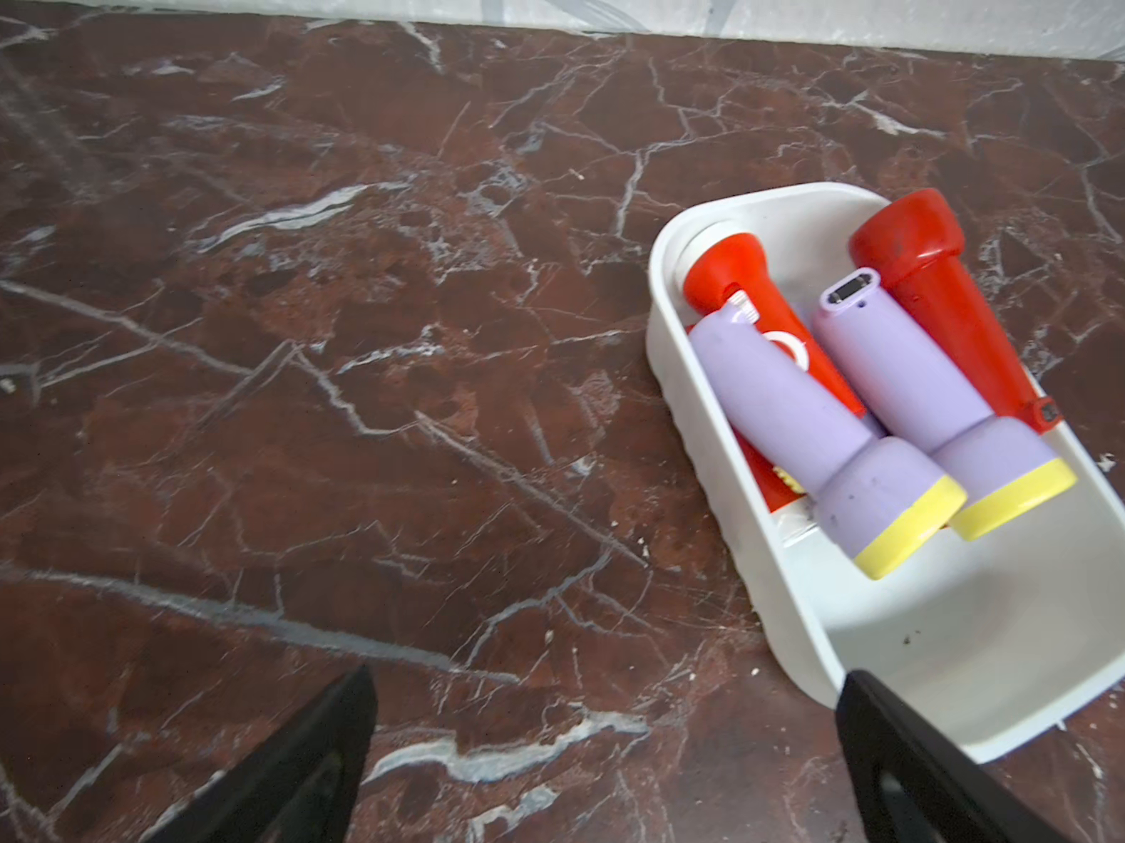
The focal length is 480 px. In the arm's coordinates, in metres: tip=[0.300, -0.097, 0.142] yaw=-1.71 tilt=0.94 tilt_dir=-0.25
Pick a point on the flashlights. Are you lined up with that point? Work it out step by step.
Flashlights: at (915, 386)
Spot straight below the gripper: (560, 687)
Gap right in the picture: about 0.147 m
Gap up in the picture: about 0.109 m
Picture right, in the arm's axes = (cos(yaw), sin(yaw)) = (cos(-1.71), sin(-1.71)) = (-0.139, -0.990)
Picture up, in the arm's axes = (-sin(yaw), cos(yaw)) = (0.990, -0.139)
Move = gap right * picture right + gap up * picture up = 0.147 * (-0.139, -0.990) + 0.109 * (0.990, -0.139) = (0.087, -0.161) m
Target = tip + move = (0.300, -0.097) + (0.087, -0.161) = (0.387, -0.258) m
Length of the move = sqrt(0.087^2 + (-0.161)^2) = 0.183 m
Lined up (within 0.02 m)? 0.183 >= 0.02, so no
